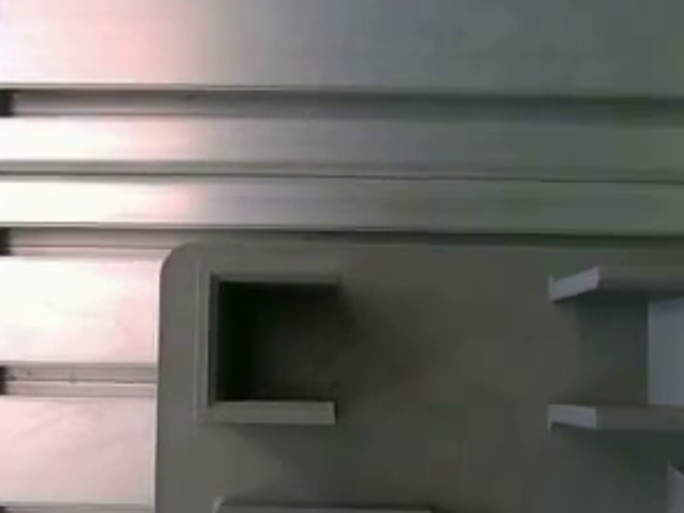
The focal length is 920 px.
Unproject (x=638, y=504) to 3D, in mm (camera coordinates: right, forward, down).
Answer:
(82, 253, 68)

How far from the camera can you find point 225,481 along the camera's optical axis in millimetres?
246

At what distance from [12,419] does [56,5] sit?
0.12 meters

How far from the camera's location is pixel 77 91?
26.5 cm

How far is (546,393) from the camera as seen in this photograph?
25.4 centimetres

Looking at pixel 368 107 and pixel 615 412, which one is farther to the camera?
pixel 368 107

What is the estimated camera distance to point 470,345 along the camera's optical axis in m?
0.26

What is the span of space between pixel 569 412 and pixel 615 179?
0.07m

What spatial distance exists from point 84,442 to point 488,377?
0.376 feet

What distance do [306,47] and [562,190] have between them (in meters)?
0.08

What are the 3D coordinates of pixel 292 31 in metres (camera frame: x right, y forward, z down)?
(-0.015, 0.268, -0.064)

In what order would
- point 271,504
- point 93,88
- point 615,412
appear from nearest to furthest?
point 615,412 < point 271,504 < point 93,88

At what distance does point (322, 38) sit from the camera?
0.881ft

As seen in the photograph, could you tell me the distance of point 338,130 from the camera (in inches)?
10.51

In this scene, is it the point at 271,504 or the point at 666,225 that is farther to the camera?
the point at 666,225

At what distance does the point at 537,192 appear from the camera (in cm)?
26.7

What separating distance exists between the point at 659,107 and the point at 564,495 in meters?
0.11

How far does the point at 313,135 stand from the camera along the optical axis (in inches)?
10.49

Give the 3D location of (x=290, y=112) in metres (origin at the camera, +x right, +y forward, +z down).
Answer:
(-0.015, 0.268, -0.041)

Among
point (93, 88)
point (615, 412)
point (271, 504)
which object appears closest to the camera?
point (615, 412)

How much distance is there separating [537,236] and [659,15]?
0.07 meters

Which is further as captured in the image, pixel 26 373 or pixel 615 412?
pixel 26 373

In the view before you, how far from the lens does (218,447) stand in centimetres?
24.7
